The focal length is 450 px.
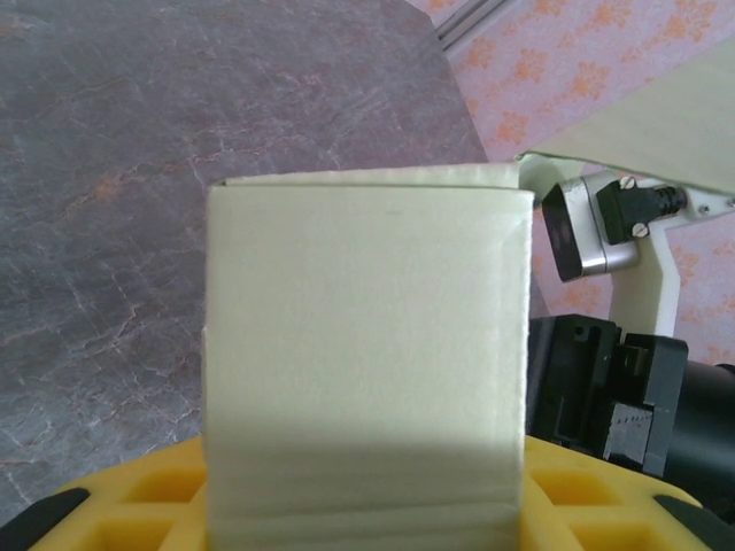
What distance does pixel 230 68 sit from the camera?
36.4 cm

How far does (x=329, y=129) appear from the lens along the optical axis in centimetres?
42.9

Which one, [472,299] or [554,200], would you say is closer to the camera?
[472,299]

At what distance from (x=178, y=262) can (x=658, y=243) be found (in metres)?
0.247

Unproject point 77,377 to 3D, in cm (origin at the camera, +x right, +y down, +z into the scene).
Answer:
(-13.7, 4.9, 21.6)

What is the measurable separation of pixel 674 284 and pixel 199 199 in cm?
26.6

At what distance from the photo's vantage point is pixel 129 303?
0.803ft

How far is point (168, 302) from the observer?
0.261 metres

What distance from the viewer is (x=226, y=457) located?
5.6cm

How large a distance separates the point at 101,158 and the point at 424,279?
0.269m

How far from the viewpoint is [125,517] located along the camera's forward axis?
0.058m

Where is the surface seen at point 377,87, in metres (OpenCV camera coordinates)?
(0.018, -0.219, 0.523)

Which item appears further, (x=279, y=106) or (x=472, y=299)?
(x=279, y=106)

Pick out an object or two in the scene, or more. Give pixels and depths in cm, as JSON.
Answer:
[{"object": "paper box", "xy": [368, 367], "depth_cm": 5.7}, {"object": "grey bench", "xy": [115, 172], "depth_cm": 26.5}]

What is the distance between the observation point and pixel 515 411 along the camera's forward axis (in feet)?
0.194

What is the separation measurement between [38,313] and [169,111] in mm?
162

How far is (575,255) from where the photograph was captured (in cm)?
18.6

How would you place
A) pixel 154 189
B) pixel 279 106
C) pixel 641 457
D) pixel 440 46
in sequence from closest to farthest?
pixel 641 457 < pixel 154 189 < pixel 279 106 < pixel 440 46
